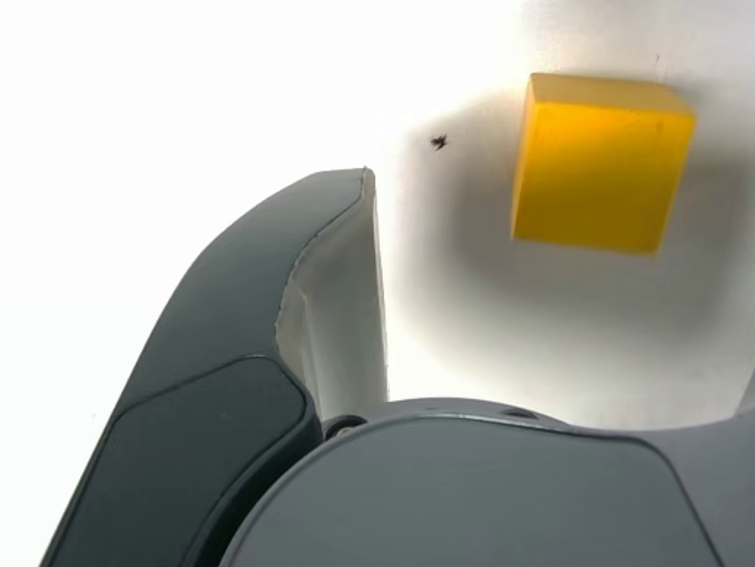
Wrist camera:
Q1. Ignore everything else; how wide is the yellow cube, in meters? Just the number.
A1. 0.041

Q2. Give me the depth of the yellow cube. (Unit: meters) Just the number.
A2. 0.147

